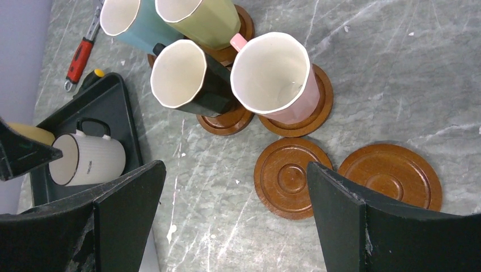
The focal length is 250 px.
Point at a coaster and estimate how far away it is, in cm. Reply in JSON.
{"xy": [285, 158], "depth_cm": 33.9}
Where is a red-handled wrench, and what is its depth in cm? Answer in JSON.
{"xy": [82, 53], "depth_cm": 56.0}
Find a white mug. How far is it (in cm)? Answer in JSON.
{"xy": [91, 164], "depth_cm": 40.9}
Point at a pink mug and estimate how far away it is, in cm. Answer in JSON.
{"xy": [273, 79], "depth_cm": 31.3}
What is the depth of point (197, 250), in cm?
39.1
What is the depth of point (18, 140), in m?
0.35
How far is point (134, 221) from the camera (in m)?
0.11
